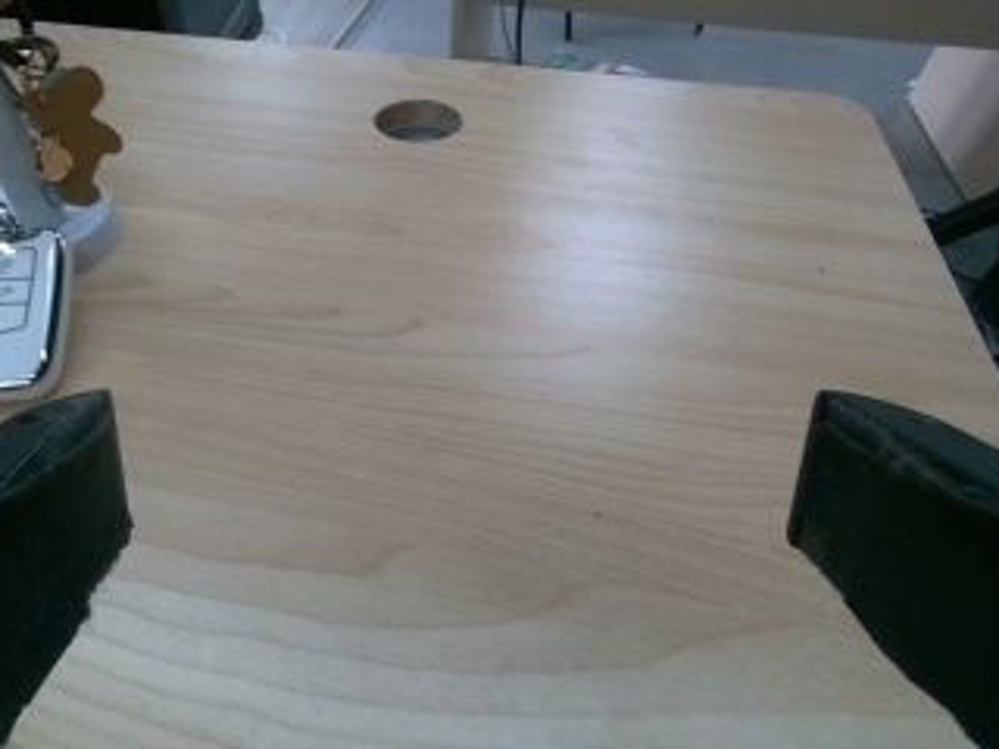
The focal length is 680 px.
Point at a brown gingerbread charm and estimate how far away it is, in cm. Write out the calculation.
Pixel: (60, 101)
Opposite edges: (55, 72), (95, 200)
Size in pixels = sqrt((95 - 55)**2 + (200 - 72)**2) = 134 px
Physical size ~ 5.3 cm
Depth = focal length * physical size / size in pixels = 680 * 5.3 / 134 = 26.9 cm
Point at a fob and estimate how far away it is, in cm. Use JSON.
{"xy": [4, 323], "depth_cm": 23.6}
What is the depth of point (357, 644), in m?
0.183
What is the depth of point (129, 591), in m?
0.193
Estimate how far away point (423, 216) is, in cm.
31.8
